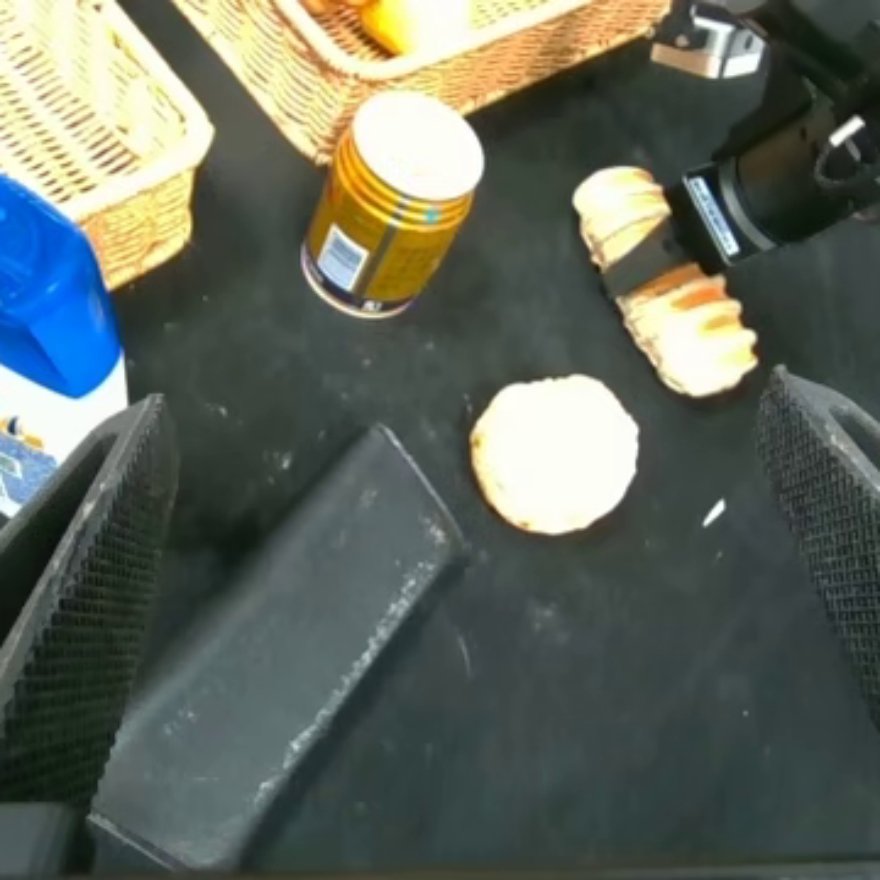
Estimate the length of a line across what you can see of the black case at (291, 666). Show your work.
Real size ≈ 6.0 cm
Opposite edges: (213, 612), (345, 705)
Size in the image = √((345 − 213)² + (705 − 612)²) = 161 px
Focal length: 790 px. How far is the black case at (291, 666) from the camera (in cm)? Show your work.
Depth = focal length × real size / size in the image = 790 × 6.0 / 161 = 29.4 cm
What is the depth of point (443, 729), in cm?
33.0
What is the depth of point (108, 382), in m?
0.21
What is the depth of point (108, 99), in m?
0.37
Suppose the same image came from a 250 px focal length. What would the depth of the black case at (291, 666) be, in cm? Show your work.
Depth = focal length × real size / size in the image = 250 × 6.0 / 161 = 9.3 cm
